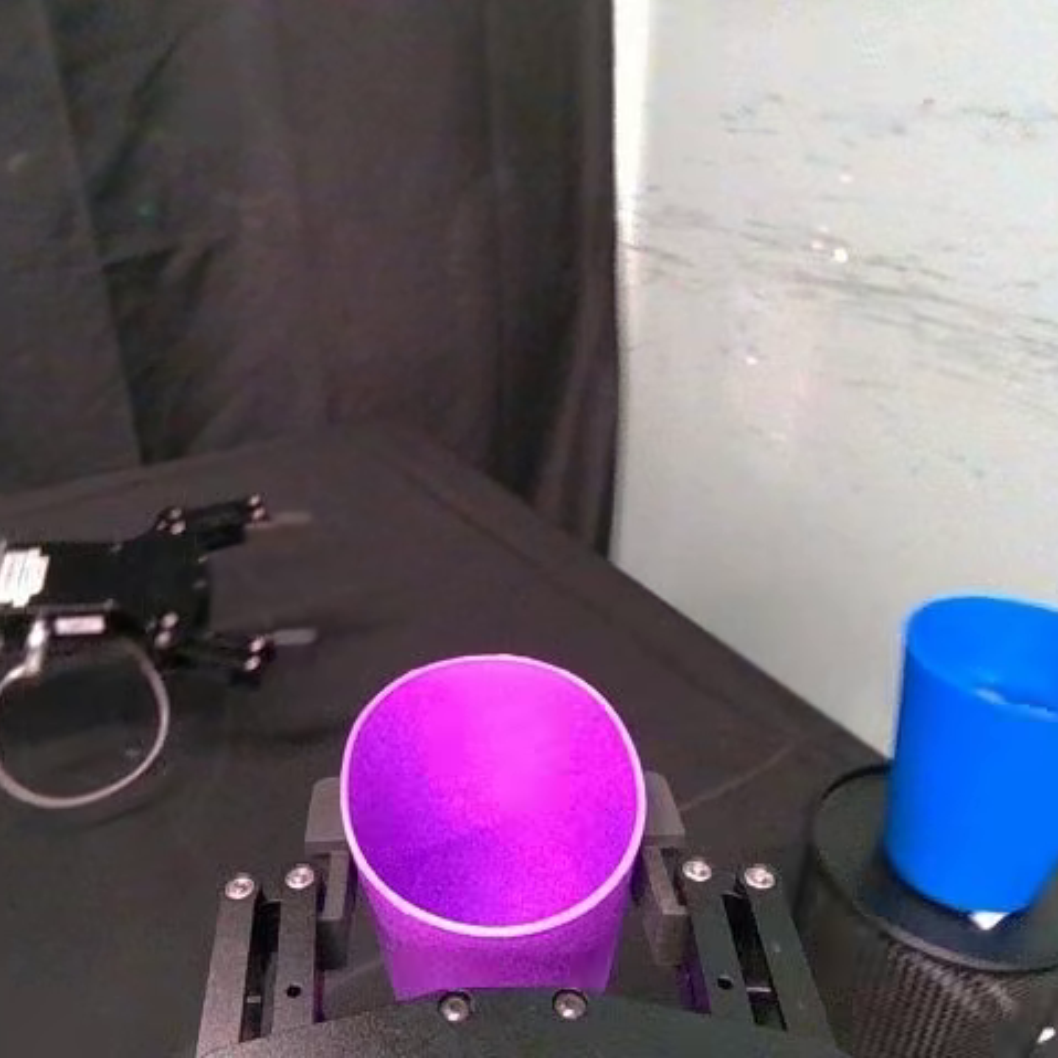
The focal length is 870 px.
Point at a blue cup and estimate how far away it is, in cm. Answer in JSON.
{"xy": [1014, 736], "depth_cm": 22.5}
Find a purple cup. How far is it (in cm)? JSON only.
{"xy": [489, 776], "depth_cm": 17.3}
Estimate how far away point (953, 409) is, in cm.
65.4
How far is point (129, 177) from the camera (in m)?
0.745
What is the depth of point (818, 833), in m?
0.290
